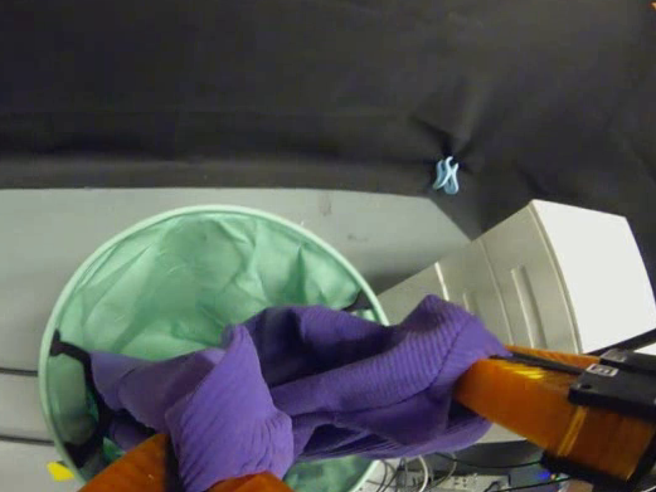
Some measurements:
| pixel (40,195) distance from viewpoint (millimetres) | 679 |
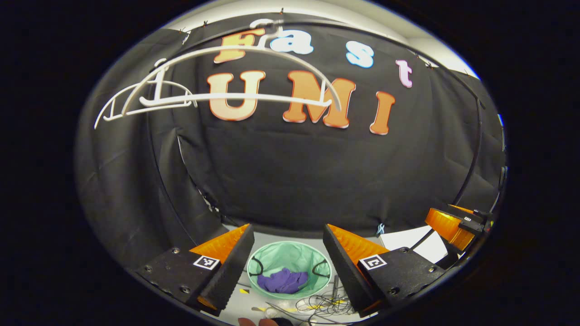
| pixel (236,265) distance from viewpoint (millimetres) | 91 |
